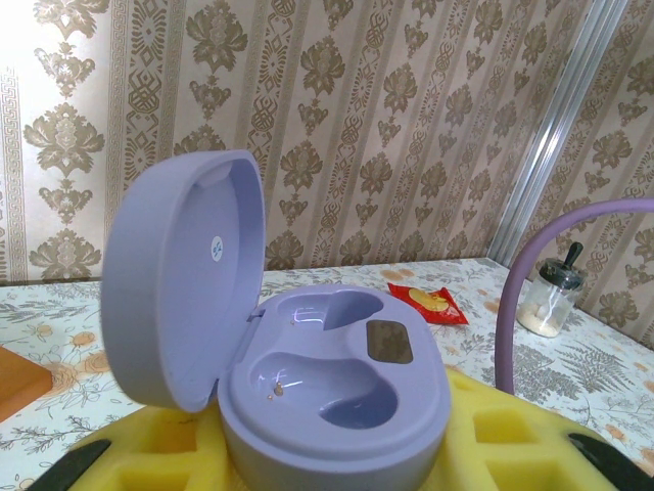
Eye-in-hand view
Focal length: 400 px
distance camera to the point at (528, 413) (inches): 2.6
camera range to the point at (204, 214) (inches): 3.1
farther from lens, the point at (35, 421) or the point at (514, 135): point at (514, 135)
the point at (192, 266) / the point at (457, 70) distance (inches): 26.9
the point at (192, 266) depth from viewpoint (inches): 2.9
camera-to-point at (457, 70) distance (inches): 25.4
